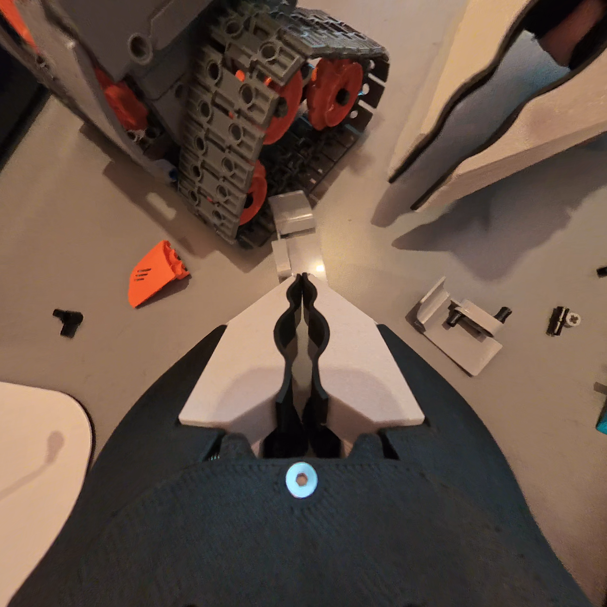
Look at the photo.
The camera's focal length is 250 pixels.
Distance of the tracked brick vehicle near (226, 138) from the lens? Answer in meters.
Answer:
Its depth is about 0.098 m.
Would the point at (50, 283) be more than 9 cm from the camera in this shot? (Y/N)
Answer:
Y.
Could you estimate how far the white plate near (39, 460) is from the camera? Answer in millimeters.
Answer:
It's roughly 146 mm from the lens.
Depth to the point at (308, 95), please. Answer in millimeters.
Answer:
134 mm or so.
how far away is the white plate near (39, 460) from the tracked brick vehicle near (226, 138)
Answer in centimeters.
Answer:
Estimated: 20.1 cm.
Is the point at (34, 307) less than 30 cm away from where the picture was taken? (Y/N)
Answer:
Y.
